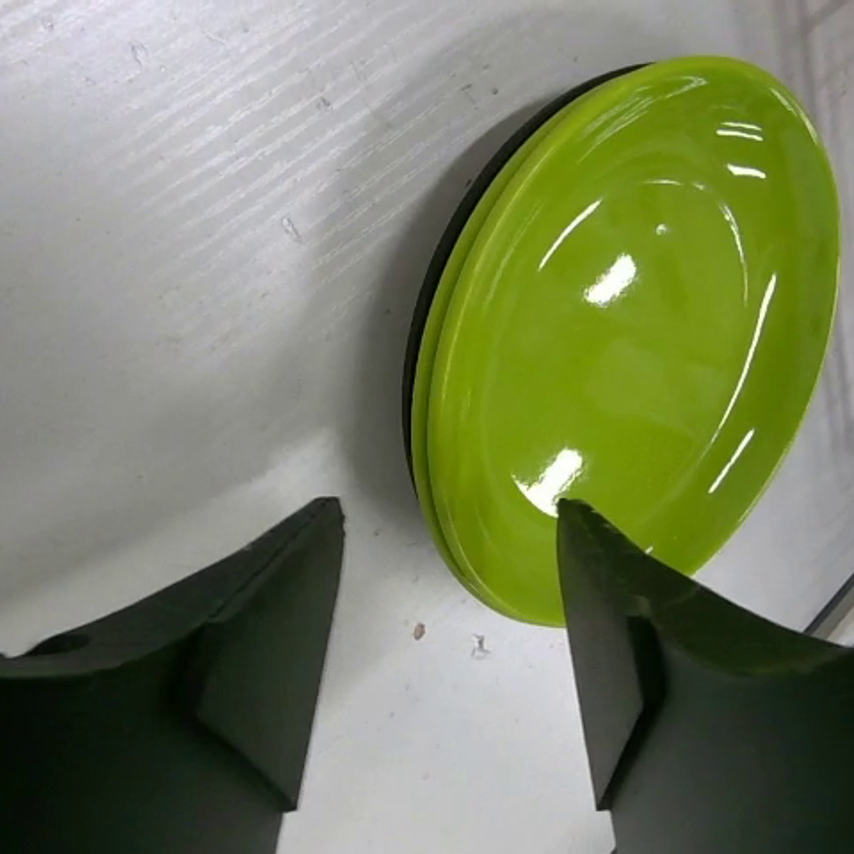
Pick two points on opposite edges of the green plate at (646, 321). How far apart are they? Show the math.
True span ≈ 14.1 cm
Opposite edges: (503, 615), (732, 59)
Span in pixels = √((732 - 503)² + (615 - 59)²) = 601 px
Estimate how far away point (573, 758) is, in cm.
28.6
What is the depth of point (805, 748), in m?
0.046
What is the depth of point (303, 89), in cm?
13.5
